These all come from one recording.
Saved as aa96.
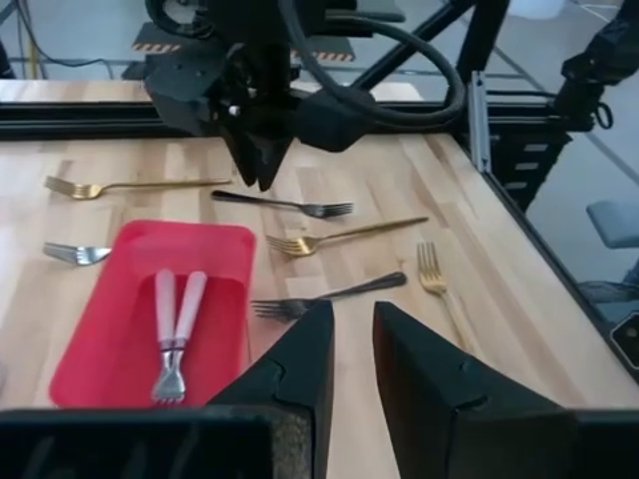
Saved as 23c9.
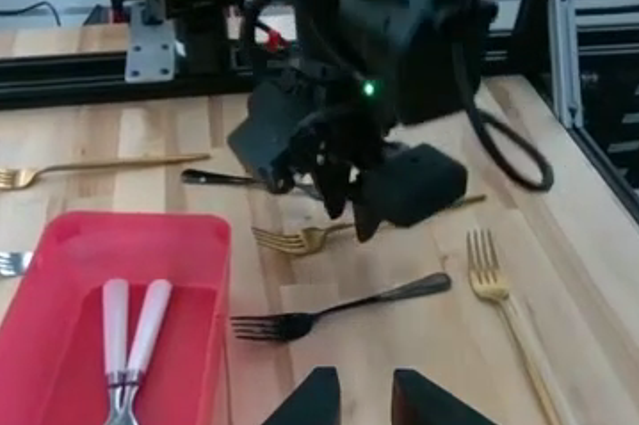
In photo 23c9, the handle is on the left.
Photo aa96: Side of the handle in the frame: left.
